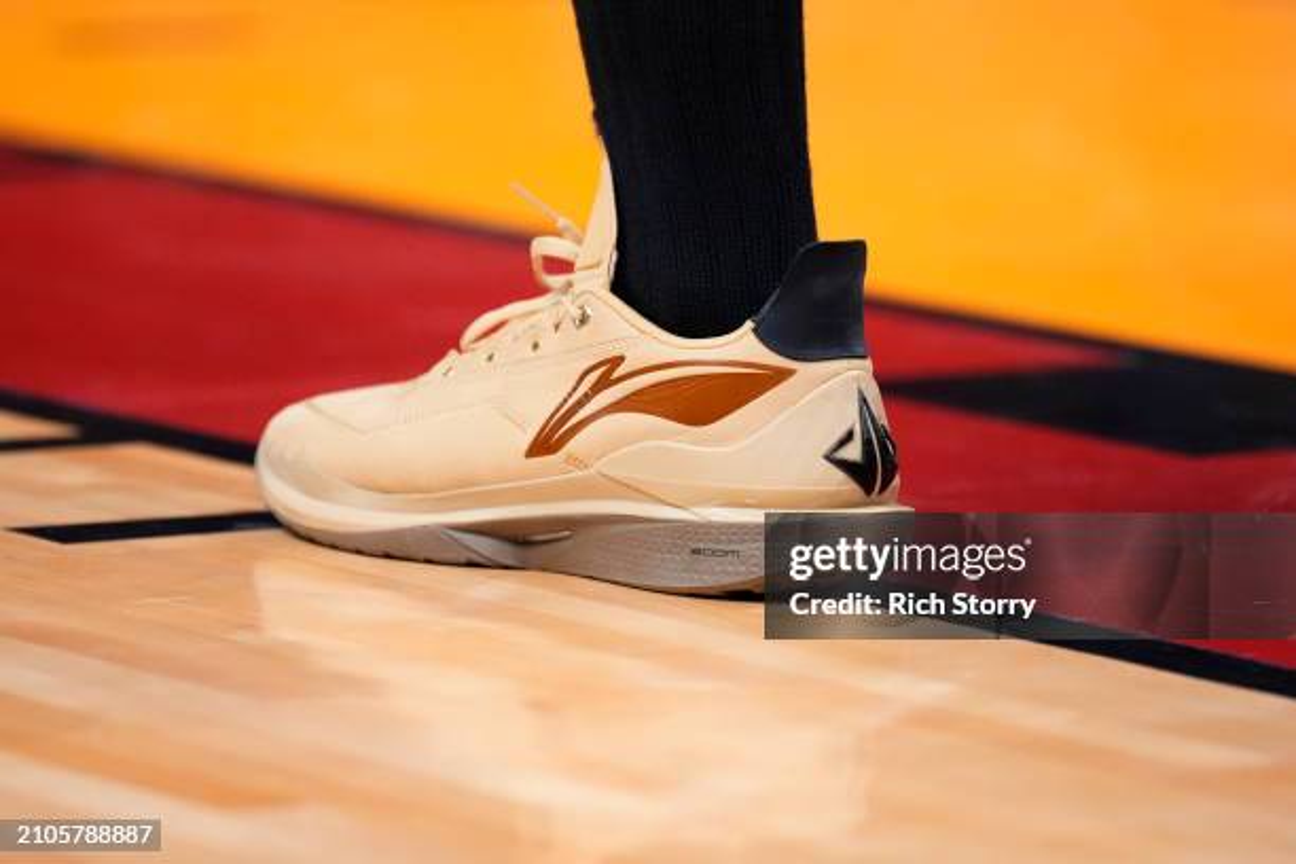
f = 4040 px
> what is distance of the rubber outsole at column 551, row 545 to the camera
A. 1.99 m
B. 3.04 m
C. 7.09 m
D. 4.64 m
A. 1.99 m
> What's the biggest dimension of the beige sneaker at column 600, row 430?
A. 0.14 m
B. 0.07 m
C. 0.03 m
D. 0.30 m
D. 0.30 m
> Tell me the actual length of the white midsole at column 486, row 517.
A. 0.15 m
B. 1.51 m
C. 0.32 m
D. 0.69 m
C. 0.32 m
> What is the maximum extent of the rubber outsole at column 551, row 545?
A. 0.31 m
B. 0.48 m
A. 0.31 m
